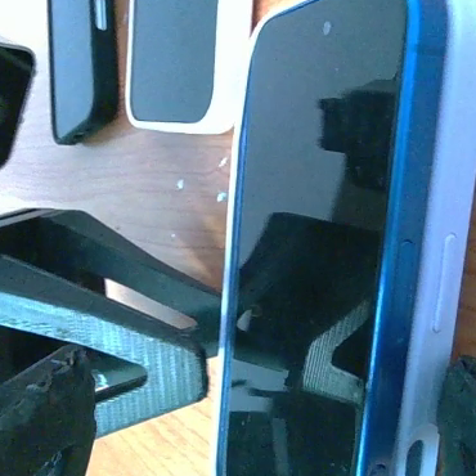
Could you tell me the side and height adjustment to line the gripper up with the white case located at x=234, y=8?
a: left by 1.1 centimeters, up by 5.4 centimeters
b: left by 1.1 centimeters, down by 5.4 centimeters
a
What is the forward (approach-axis) distance from the jaw tips to the blue phone?
a: 10.4 centimeters
b: 2.4 centimeters
c: 5.0 centimeters
d: 1.2 centimeters
b
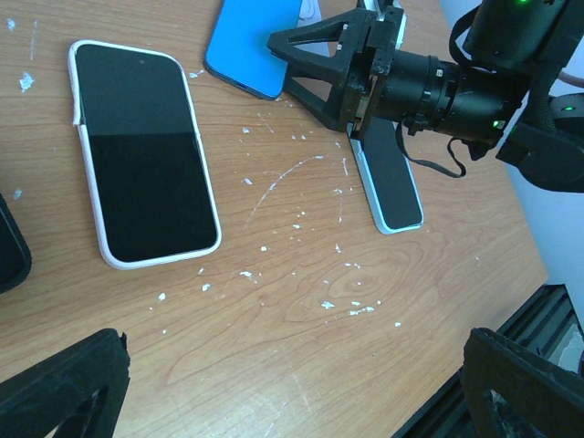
What is the forward (approach-axis) distance from the jaw tips to the phone located at x=152, y=201?
a: 8.4 centimeters
b: 13.7 centimeters
b
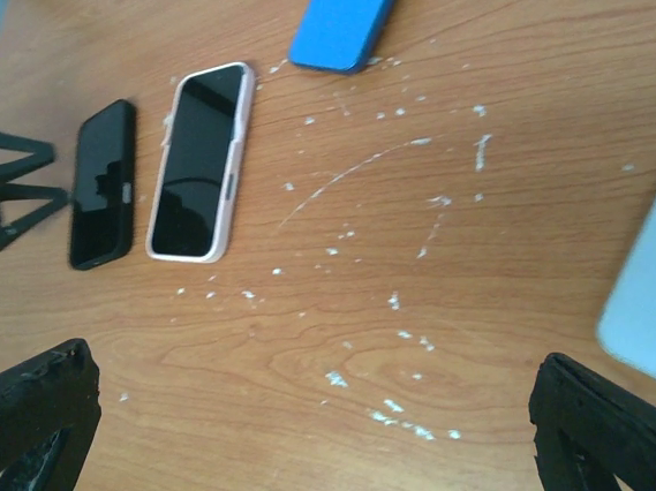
What is the forward (approach-axis) distance from the jaw tips to the phone located at x=210, y=115?
a: 26.3 centimeters
b: 18.4 centimeters
a
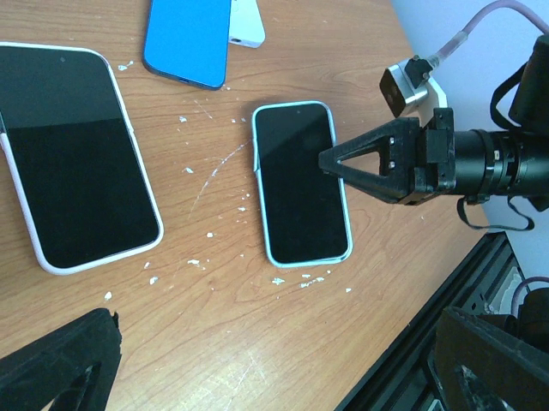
What is the forward (approach-axis) distance from the jaw tips to the case located at x=334, y=260?
a: 30.3 centimeters
b: 10.3 centimeters
c: 52.0 centimeters
d: 17.7 centimeters
d
